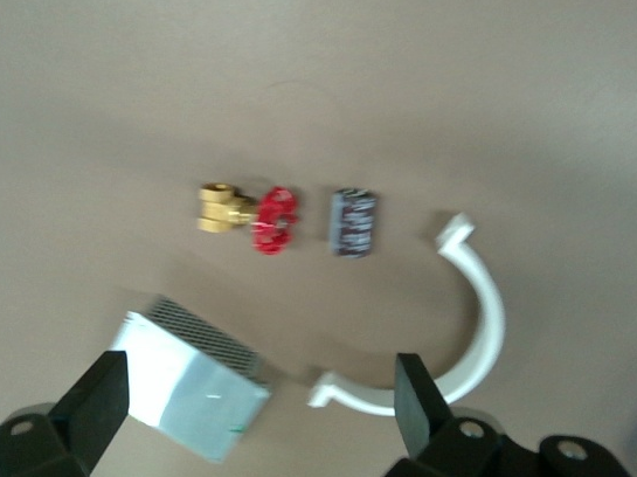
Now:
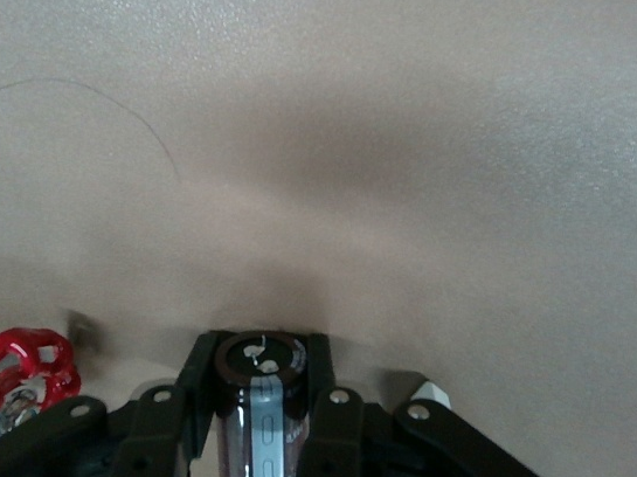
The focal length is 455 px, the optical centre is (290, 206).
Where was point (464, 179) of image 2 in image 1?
[470, 118]
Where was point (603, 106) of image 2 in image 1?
[529, 85]
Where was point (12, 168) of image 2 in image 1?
[272, 119]
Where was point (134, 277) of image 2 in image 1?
[322, 168]
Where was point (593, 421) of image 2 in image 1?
[536, 233]
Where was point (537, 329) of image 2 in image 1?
[506, 187]
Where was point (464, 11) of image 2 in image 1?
[468, 48]
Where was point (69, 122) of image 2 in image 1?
[300, 98]
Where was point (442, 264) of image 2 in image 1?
[462, 157]
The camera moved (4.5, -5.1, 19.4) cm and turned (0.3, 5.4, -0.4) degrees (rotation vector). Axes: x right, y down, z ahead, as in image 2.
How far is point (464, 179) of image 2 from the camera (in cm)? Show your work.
In image 1: (470, 118)
Lens distortion: small
With the camera's turn undone = (470, 118) rotated by (-0.3, -5.4, 0.4) degrees = (422, 124)
Parallax in y = 124 − 179 = -55 px
Pixels from centre = 124 − 206 = -82 px
Depth = (focal length × move down − pixels from centre × move ahead) / parallax = (455 × (-5.1) − (-82) × 19.4) / (-55) = (-2320.5 − (-1590.8)) / (-55) = -729.7 / (-55) = 13.3 cm
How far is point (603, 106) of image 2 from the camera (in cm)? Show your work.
In image 1: (529, 85)
Lens distortion: small
With the camera's turn undone = (529, 85) rotated by (-0.3, -5.4, 0.4) degrees = (477, 94)
Parallax in x = 477 − 603 = -126 px
Pixels from centre = 477 − 290 = 187 px
Depth = (focal length × move right − pixels from centre × move ahead) / parallax = (455 × 4.5 − 187 × 19.4) / (-126) = (2047.5 − 3627.8) / (-126) = -1580.3 / (-126) = 12.5 cm
